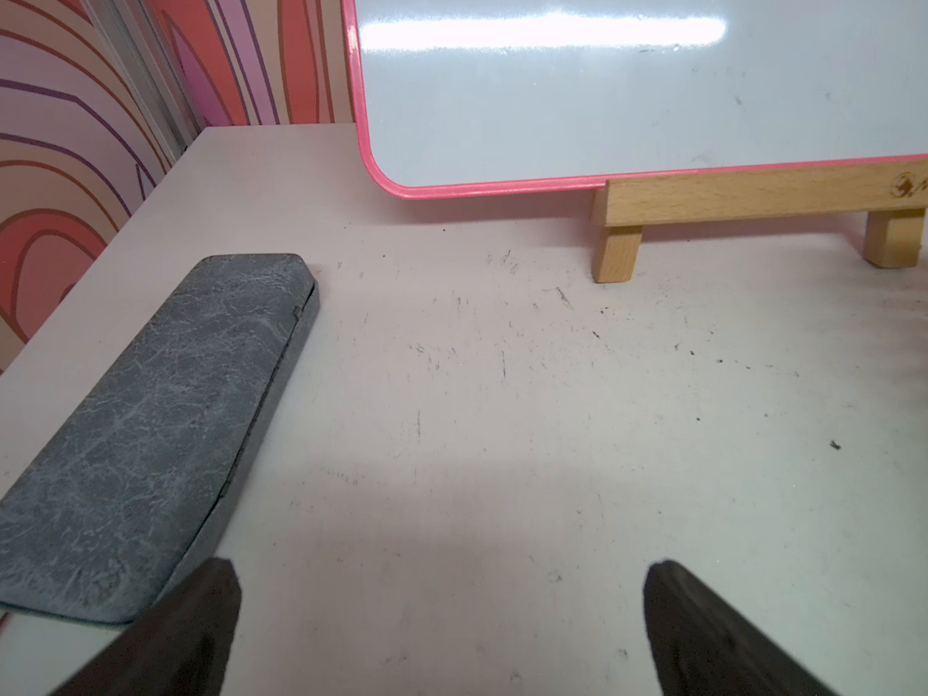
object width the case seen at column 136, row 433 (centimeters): 8
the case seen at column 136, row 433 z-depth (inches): 6
